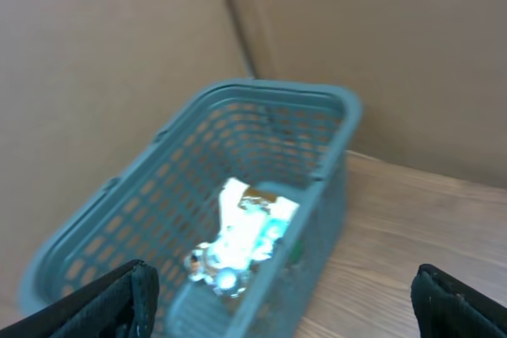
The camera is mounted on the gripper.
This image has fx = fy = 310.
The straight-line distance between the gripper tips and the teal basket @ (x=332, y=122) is 400 mm.
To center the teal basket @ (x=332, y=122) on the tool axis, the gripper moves 79 mm right and 70 mm down.
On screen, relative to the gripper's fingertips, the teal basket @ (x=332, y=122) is higher.
